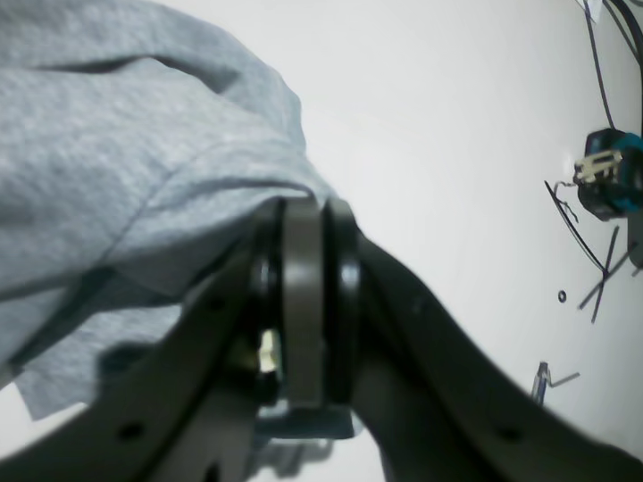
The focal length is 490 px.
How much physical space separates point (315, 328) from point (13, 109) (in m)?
0.106

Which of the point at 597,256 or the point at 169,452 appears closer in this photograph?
the point at 169,452

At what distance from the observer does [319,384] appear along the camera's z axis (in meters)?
0.096

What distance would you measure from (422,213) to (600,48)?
1.023 ft

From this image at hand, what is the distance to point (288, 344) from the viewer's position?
9.4 cm

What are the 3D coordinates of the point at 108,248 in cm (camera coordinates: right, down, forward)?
(-6.3, 0.2, 14.4)

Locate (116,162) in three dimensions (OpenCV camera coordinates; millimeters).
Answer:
(-57, -22, 136)

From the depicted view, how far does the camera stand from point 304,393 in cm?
9.6

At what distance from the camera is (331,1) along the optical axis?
1.040 ft

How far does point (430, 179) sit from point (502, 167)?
0.087 meters

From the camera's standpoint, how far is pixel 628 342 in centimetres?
52.4

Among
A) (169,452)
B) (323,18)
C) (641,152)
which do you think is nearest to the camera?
(169,452)

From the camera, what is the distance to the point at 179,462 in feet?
0.187

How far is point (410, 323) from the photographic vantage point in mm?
79

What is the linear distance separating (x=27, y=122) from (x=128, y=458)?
11.5 cm

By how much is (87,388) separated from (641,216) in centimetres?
56.9

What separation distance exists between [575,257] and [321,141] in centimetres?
29.9

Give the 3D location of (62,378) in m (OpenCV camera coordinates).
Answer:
(-0.105, 0.056, 0.195)

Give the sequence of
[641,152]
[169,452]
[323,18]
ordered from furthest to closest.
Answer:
[641,152]
[323,18]
[169,452]

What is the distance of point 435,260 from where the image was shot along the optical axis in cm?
36.3

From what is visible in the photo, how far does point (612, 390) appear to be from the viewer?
1.648 ft

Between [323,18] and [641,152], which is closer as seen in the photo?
[323,18]

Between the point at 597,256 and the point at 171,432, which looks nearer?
the point at 171,432
